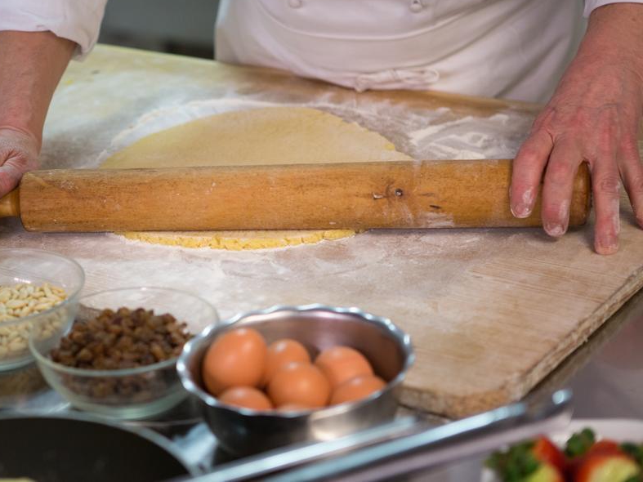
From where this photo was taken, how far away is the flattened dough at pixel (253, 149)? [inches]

55.7 in

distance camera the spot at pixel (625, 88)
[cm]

125.8 cm

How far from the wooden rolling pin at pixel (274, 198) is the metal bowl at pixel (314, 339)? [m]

0.250 m

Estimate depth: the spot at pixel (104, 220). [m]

1.267 m

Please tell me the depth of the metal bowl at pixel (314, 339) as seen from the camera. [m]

1.015 m

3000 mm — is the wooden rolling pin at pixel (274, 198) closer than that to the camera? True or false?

True

